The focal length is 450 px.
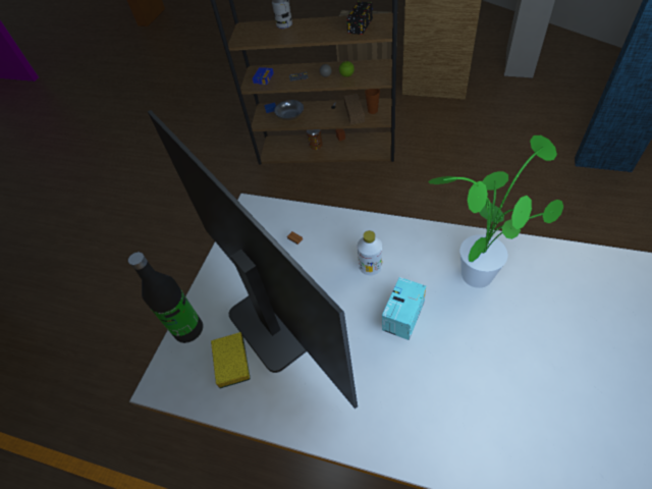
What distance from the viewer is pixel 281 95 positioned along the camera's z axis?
283.5 cm

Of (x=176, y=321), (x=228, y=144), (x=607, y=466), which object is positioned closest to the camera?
(x=607, y=466)

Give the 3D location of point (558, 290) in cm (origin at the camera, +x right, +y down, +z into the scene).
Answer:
(55.9, 11.1, 108.7)

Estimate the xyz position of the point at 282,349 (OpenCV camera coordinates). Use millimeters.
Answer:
(-101, 246, 1057)

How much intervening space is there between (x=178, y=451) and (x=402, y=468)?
100.4 cm

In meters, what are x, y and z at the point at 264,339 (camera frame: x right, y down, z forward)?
(-0.147, 0.227, 1.077)

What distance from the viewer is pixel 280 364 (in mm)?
1035

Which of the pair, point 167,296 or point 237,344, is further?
point 237,344

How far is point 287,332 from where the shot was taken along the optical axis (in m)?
1.083

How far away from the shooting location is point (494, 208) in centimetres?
100.2

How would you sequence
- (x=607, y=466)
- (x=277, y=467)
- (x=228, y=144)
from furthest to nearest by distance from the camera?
(x=228, y=144)
(x=277, y=467)
(x=607, y=466)

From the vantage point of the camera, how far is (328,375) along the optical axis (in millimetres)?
909

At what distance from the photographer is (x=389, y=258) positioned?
119.6 centimetres

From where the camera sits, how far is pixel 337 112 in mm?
2294

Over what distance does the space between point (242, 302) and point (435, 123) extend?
1.790m

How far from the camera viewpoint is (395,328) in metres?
1.032

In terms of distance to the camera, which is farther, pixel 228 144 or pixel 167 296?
pixel 228 144

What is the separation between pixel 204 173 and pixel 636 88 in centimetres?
187.8

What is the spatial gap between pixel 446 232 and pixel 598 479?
0.633 meters

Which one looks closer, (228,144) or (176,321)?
(176,321)

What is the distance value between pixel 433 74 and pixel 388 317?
1960mm

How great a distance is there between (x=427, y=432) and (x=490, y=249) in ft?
1.435

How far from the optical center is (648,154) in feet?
7.254
